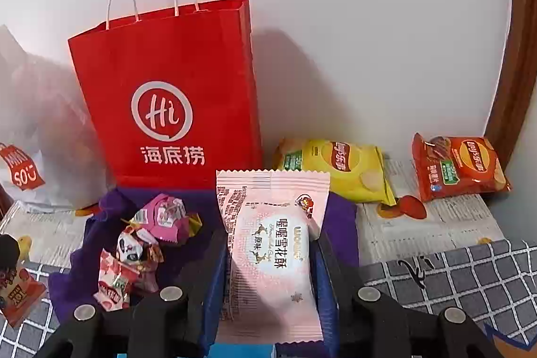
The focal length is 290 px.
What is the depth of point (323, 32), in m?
0.391
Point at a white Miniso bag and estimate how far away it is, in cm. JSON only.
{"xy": [53, 132], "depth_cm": 33.0}
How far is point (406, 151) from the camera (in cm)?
49.9
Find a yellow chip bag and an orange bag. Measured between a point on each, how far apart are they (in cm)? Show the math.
Yellow chip bag: at (357, 177), depth ≈ 40.6 cm
Orange bag: at (457, 164), depth ≈ 41.0 cm
Difference in the image plane ≈ 18.3 cm
Depth difference = 41.0 − 40.6 = 0.4 cm
Straight-line distance = √(difference in the image plane² + depth difference²) = √(18.3² + 0.4²) = 18.3 cm
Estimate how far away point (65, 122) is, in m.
0.353
